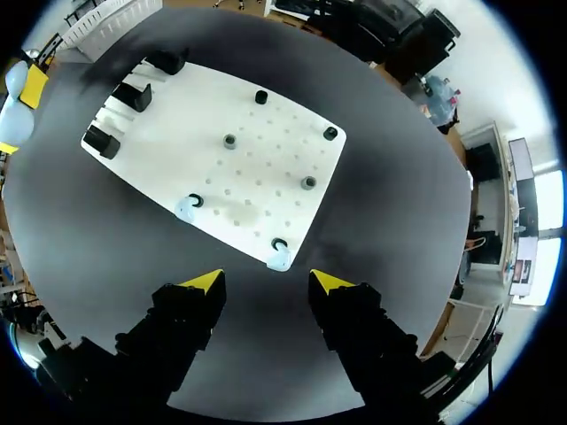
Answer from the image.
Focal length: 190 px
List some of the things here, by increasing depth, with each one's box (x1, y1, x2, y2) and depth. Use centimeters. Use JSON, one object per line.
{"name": "gray cylindrical peg", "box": [223, 134, 237, 150], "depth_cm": 15.8}
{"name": "white pegboard", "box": [82, 62, 346, 265], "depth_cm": 17.0}
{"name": "gray cylindrical peg", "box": [300, 176, 316, 190], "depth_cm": 17.1}

